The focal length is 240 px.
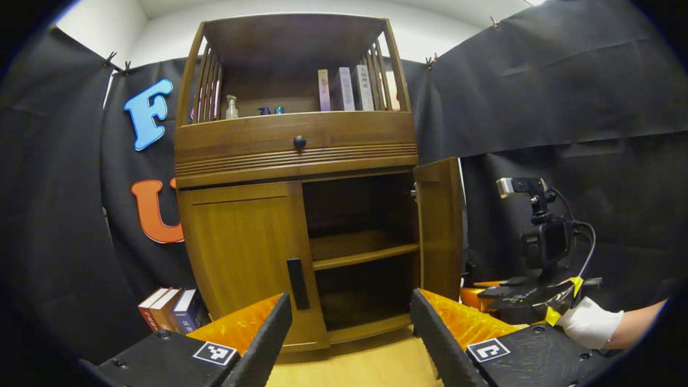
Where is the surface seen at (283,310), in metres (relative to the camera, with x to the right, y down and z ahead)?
(-0.038, 0.082, 0.129)

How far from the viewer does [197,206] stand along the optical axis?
1.362ft

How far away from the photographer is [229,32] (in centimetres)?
50.2

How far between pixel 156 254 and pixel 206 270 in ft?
1.873

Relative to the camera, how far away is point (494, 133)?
877 mm

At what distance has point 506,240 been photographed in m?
0.897

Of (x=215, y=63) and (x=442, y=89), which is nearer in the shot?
(x=215, y=63)

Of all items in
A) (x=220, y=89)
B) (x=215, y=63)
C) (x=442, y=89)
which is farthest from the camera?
(x=442, y=89)

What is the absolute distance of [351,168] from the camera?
0.487 metres

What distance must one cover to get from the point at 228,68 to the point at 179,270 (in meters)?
0.907

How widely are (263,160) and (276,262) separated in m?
0.236

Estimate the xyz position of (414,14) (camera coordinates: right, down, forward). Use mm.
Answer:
(478, -1434, 1175)

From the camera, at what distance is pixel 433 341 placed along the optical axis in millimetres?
95

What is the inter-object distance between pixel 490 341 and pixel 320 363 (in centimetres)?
64.0

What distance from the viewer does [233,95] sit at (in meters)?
0.753

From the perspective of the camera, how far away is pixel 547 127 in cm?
62.8

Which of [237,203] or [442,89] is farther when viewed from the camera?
[442,89]

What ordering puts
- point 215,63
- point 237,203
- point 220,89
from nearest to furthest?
1. point 237,203
2. point 215,63
3. point 220,89

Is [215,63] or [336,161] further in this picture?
[215,63]

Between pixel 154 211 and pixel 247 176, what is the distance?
0.648 meters

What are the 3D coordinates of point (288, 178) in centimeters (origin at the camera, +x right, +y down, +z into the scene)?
(-11.0, -3.4, 46.3)

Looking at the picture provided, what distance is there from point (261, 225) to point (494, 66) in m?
1.141

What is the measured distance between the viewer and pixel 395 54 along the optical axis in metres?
0.554
